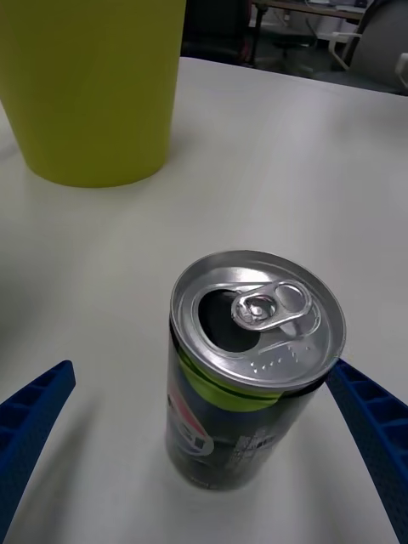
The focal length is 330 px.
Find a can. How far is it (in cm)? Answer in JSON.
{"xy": [244, 350], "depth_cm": 9.3}
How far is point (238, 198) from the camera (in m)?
0.338
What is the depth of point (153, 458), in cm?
16.3
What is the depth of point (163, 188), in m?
0.339
